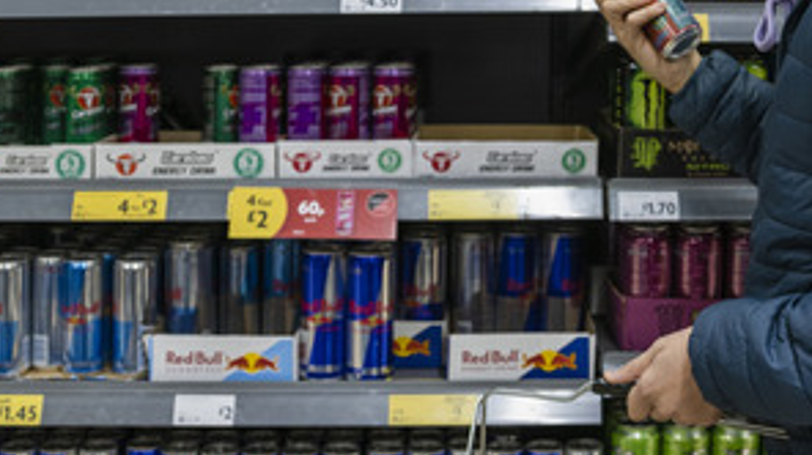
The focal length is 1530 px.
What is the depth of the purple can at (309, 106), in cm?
268.2
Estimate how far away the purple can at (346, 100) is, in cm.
268.9
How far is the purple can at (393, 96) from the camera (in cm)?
269.9
